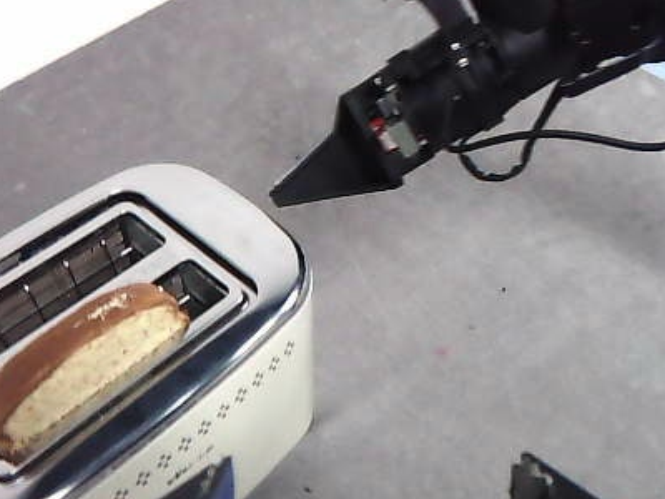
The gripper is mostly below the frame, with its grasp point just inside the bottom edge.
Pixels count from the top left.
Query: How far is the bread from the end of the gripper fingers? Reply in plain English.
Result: Distance from the fingertips to the bread: 24.0 cm.
